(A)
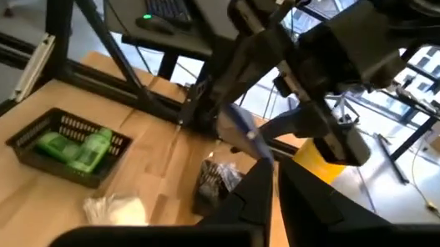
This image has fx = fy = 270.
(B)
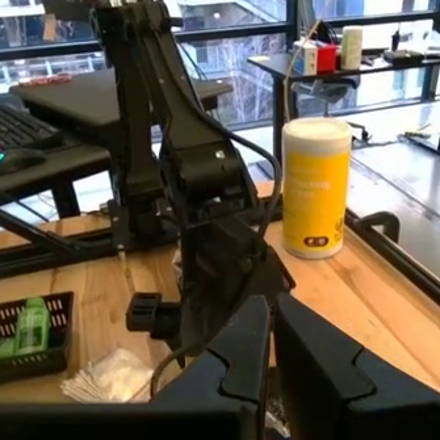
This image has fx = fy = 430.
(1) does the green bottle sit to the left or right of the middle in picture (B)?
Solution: left
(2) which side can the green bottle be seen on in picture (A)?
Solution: left
